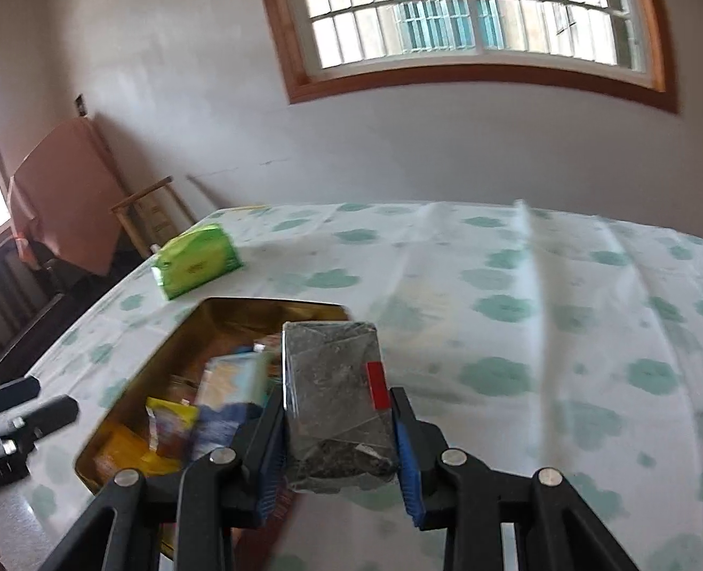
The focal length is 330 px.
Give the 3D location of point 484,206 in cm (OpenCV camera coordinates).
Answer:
(23.6, -14.3, 53.6)

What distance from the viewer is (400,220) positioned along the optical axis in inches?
20.77

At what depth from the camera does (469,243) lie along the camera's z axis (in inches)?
17.07

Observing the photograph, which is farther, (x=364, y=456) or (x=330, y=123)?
(x=330, y=123)

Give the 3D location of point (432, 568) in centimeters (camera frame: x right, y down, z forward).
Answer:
(5.1, 16.6, 13.6)

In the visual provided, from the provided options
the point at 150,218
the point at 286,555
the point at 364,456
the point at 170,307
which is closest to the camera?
the point at 364,456

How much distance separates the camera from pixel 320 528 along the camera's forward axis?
0.170m

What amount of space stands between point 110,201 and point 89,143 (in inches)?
19.32

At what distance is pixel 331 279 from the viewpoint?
1.370 feet

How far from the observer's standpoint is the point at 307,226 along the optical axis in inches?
22.65

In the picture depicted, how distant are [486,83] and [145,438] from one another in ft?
4.103

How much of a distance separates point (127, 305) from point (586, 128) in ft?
4.539

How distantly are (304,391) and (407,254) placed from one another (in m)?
0.349

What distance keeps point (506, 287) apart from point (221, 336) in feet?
1.061

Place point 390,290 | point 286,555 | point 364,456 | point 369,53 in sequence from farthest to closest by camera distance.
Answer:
point 369,53
point 390,290
point 286,555
point 364,456

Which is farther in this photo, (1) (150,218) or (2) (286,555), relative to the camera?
(1) (150,218)

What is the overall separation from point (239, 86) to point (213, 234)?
1.152 metres

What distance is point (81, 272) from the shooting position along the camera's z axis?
5.605 ft

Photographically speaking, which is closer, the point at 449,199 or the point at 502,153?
the point at 502,153

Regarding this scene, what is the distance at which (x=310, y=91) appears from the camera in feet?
3.754

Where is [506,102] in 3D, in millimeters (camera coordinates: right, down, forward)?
(533, -635, 904)

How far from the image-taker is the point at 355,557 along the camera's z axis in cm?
15.0

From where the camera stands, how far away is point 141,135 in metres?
1.569
